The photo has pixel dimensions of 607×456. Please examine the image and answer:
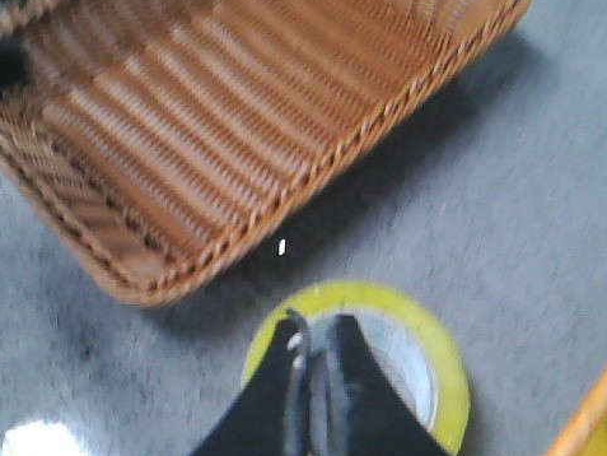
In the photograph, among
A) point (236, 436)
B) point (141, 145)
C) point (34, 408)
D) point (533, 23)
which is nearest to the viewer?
point (236, 436)

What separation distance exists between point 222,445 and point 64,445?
0.988 ft

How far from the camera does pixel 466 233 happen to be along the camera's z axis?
402mm

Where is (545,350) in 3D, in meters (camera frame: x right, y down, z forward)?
(0.138, 0.070, 0.361)

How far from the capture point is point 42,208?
1.094 feet

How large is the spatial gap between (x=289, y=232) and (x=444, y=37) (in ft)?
0.667

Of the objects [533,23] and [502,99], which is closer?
[502,99]

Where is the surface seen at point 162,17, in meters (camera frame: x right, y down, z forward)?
(-0.109, -0.162, 0.474)

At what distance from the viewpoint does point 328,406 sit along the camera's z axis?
83 mm

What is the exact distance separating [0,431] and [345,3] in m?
0.381

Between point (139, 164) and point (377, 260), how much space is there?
17.1cm

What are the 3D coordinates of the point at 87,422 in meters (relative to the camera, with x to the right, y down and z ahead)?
(-0.116, 0.104, 0.345)

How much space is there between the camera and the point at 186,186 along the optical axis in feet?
1.342

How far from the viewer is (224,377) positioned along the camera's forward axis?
0.356 metres

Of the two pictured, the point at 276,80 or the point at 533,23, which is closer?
the point at 276,80

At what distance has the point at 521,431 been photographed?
1.111ft

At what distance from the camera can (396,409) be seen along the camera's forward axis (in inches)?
3.24

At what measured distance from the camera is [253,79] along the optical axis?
1.501 ft

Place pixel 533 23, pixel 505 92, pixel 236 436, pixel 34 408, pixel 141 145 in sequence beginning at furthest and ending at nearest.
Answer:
pixel 533 23, pixel 505 92, pixel 141 145, pixel 34 408, pixel 236 436

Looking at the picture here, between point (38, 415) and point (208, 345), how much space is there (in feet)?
0.315

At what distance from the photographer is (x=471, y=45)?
0.390m

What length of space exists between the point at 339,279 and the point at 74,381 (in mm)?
162

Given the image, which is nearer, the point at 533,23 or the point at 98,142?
the point at 98,142
